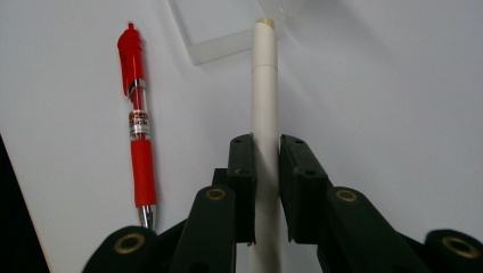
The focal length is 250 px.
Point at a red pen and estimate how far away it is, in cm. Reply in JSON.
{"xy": [130, 44], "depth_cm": 17.0}
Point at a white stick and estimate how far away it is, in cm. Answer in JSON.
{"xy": [263, 256], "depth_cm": 8.2}
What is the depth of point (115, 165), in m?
0.151
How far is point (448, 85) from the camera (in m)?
0.174
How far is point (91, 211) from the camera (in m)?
0.141
